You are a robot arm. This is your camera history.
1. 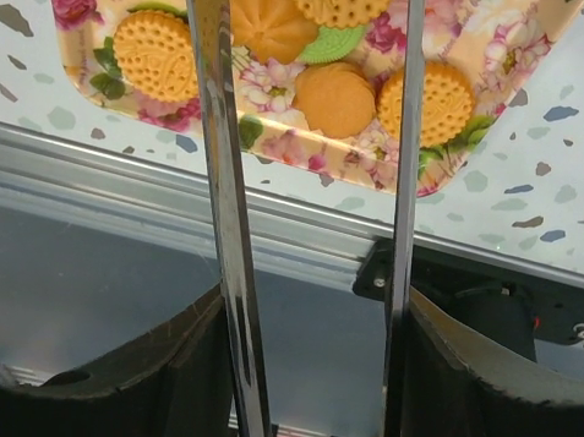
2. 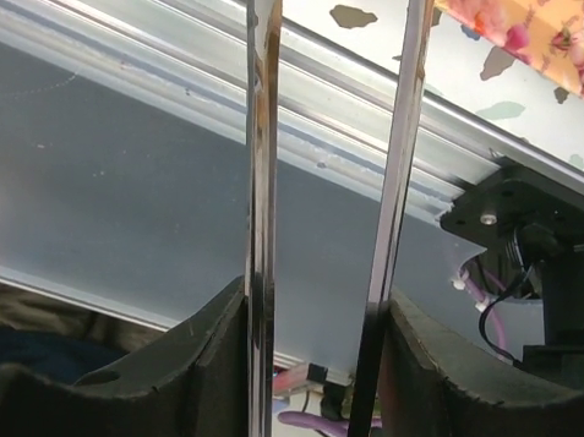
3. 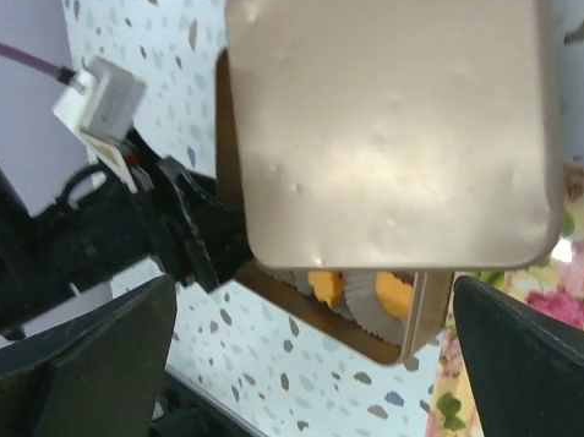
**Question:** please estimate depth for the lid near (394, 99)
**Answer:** 23.1 cm.

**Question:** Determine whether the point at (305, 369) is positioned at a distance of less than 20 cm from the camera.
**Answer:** No.

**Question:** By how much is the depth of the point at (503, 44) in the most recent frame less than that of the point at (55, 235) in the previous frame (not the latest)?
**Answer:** 27.2 cm.

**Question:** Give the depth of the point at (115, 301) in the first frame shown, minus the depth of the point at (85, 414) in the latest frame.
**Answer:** 39.0 cm.

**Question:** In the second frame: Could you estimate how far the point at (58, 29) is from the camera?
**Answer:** 24.3 cm.

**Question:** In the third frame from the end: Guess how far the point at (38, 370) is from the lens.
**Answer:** 69.4 cm.

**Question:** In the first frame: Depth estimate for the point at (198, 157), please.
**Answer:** 31.2 cm.

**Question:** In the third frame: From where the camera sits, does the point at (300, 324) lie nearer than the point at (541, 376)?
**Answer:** No.

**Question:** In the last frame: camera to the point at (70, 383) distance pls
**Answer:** 8.7 cm.

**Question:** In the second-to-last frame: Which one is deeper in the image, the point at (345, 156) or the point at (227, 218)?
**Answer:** The point at (227, 218).

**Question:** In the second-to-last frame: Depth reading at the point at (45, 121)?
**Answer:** 31.0 cm.

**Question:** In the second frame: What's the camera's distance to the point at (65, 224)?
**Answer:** 44.0 cm.

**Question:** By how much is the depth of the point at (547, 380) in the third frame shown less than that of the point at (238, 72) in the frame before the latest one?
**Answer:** 15.6 cm.

